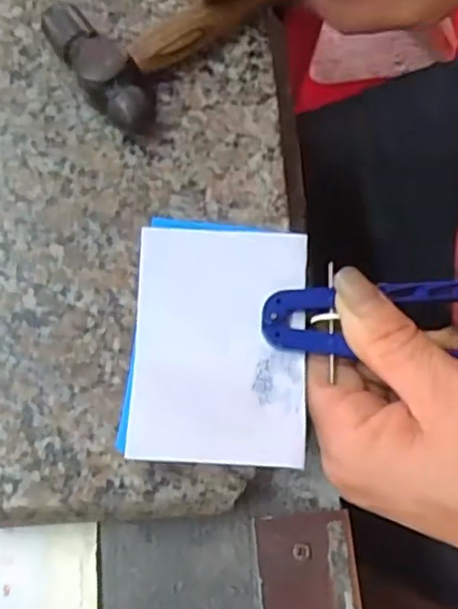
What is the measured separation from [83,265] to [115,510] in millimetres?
94

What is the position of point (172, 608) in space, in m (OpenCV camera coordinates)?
(-0.021, 0.114, 0.246)

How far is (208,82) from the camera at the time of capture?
11.23 inches

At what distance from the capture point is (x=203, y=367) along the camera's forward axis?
0.25 metres

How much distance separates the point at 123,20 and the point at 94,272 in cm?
12.0

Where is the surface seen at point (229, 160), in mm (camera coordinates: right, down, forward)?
(0, -60, 274)

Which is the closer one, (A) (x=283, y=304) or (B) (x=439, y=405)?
(B) (x=439, y=405)

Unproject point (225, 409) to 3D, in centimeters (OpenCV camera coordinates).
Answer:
(-0.1, 3.8, 23.7)

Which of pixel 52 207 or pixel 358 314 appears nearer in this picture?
pixel 358 314

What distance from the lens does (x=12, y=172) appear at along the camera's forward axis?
27.0 cm

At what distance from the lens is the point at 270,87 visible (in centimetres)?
28.5

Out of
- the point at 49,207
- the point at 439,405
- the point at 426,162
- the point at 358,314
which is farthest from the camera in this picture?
the point at 426,162

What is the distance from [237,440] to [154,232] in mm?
88

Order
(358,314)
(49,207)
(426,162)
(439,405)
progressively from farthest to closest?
(426,162) > (49,207) > (358,314) > (439,405)

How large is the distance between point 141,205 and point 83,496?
4.54 inches

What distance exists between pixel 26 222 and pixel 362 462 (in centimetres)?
15.9

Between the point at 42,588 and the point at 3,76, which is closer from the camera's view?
the point at 42,588

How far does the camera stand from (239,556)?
250 mm

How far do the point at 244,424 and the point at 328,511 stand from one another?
5.5 cm

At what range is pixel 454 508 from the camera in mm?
208

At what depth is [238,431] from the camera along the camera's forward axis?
232 millimetres

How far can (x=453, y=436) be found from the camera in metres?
0.21

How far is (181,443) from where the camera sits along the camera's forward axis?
0.23m
